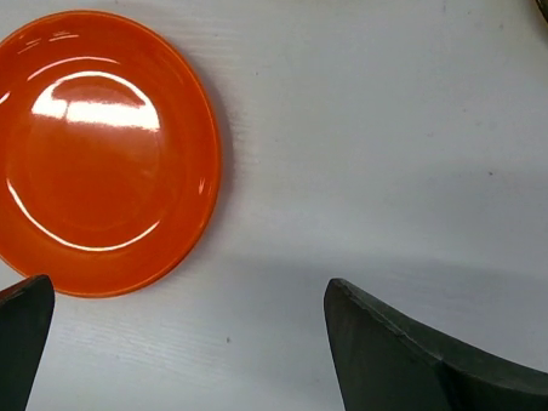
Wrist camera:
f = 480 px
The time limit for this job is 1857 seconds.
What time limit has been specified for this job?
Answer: The specified time limit is 1857 seconds.
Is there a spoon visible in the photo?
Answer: No, there is no spoon visible.
hand lined up w/ the orange-red plate at 90,152 to within 5 cm? Write 1 for yes and 0 for no.
Answer: 0
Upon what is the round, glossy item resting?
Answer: A pale, whitish surface.
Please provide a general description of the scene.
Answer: A glossy orange-red plate rests on a pale, whitish surface at the upper left, with bright light reflecting from it. Two dark gripper fingers extend into view along the lower edge, and a small part of a dark object appears at the upper right corner. The remainder of the surface is largely bare, apart from a few small specks.
